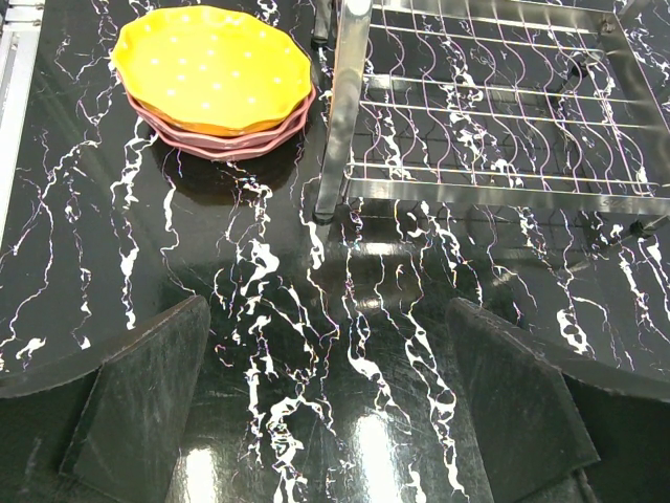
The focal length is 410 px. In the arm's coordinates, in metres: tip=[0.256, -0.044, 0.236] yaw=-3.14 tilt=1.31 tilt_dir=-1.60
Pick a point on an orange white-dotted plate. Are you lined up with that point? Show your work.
Orange white-dotted plate: at (220, 73)
Where the gripper would land if it went straight down: (300, 389)
Offset right in the picture ≈ -0.102 m
Offset up in the picture ≈ 0.308 m
Picture right, in the arm's axes = (cos(yaw), sin(yaw)) = (cos(-3.14), sin(-3.14)) = (-1.000, -0.002)
Picture up, in the arm's axes = (-sin(yaw), cos(yaw)) = (0.002, -1.000)
Move = offset right × picture right + offset up × picture up = -0.102 × (-1.000, -0.002) + 0.308 × (0.002, -1.000) = (0.103, -0.308) m
Target = tip + move = (0.256, -0.044) + (0.103, -0.308) = (0.359, -0.352) m
Distance to move = √(0.103² + (-0.308)²) = 0.325 m
Lined up (within 0.02 m)? 0.325 ≥ 0.02, so no
